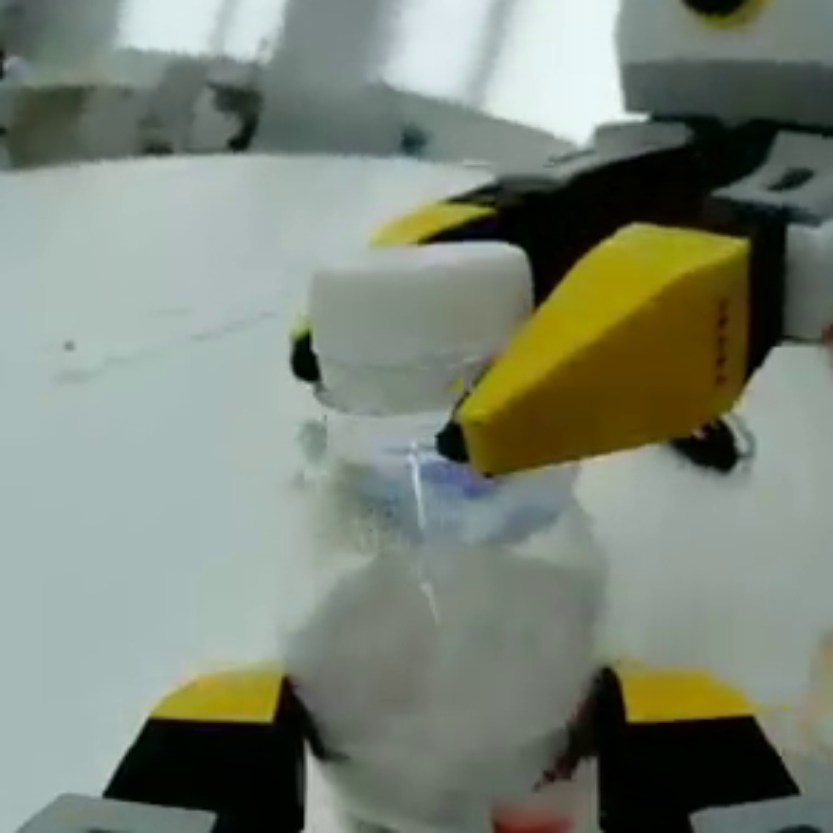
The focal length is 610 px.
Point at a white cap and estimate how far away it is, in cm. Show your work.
Position in the image: (407, 319)
Opposite edges: (314, 337), (524, 319)
Size in pixels = sqrt((524 - 314)^2 + (337 - 319)^2) = 211 px
Physical size ≈ 2.9 cm
Depth = focal length * physical size / size in pixels = 610 * 2.9 / 211 = 8.4 cm
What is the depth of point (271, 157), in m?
1.119
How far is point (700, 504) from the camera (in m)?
0.391
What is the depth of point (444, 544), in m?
0.084
